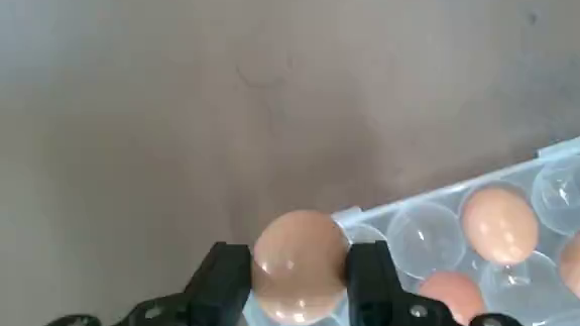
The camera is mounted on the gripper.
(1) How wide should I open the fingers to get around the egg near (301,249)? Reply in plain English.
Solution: The real-world width of the egg near (301,249) is close to 30 mm.
